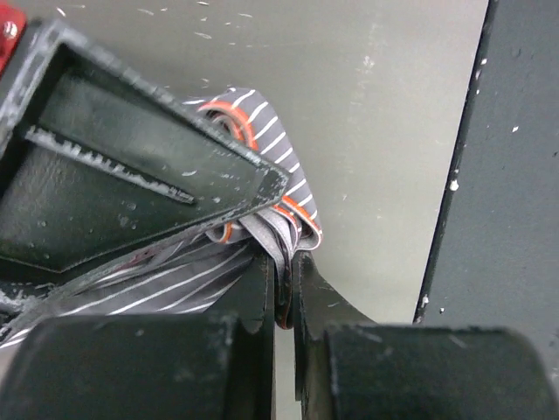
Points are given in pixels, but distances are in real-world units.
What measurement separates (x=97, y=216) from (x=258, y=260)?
0.181ft

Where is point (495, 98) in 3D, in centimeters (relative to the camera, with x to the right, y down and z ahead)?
(8.8, -4.7, 14.1)

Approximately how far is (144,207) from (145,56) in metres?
0.085

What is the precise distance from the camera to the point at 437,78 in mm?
142

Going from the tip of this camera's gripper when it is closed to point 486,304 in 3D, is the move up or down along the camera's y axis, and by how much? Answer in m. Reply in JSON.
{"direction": "down", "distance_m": 0.023}

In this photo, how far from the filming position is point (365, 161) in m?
0.149

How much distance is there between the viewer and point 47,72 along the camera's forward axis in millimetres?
70

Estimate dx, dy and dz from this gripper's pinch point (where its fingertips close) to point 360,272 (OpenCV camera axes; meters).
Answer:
(0.034, 0.009, 0.007)

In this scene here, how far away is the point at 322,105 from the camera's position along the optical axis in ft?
0.480

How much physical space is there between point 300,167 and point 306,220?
0.024 metres

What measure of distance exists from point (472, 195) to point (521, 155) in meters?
0.025

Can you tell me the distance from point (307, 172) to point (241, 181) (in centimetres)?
4.8

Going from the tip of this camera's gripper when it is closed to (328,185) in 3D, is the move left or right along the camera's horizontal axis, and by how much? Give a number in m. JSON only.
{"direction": "right", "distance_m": 0.019}

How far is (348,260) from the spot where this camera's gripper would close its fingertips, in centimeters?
2.9

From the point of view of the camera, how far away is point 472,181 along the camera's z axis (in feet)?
0.479

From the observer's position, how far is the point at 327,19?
14.1 cm

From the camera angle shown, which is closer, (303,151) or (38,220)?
(38,220)

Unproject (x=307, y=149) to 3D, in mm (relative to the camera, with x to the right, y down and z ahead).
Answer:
(10, -27, 149)

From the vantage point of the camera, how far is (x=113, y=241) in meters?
0.097

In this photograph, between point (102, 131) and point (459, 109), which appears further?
point (459, 109)

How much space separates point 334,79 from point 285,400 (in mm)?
152

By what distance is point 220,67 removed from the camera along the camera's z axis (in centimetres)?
14.6

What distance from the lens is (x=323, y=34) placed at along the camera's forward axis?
0.466ft

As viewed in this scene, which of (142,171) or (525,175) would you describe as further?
(525,175)

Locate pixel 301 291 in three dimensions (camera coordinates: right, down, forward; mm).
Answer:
(5, 22, 92)
